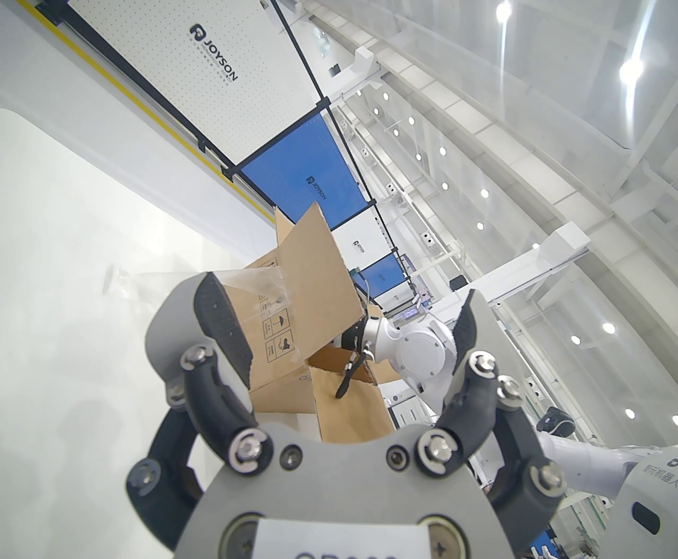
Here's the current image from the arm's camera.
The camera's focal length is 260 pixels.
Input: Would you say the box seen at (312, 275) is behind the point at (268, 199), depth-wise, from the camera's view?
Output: no
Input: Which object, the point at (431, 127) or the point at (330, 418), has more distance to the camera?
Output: point at (431, 127)
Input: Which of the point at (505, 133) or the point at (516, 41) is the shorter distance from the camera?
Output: point at (516, 41)
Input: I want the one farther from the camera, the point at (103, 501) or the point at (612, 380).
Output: point at (612, 380)
